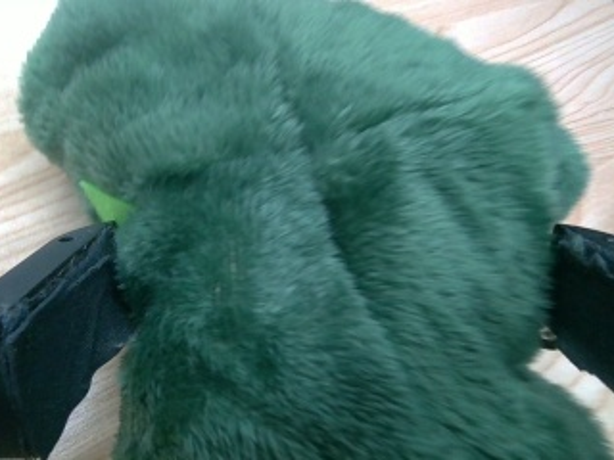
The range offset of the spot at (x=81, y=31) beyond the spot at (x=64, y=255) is 2.1 cm.
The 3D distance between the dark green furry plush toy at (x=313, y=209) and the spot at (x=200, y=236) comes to 2.1 cm.
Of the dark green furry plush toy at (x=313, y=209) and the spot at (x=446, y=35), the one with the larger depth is the spot at (x=446, y=35).
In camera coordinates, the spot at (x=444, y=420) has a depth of 6.6 cm.
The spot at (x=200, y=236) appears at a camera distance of 7.2 cm.
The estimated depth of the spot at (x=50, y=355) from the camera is 6.2 cm.
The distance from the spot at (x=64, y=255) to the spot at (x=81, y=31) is 5.4 cm.
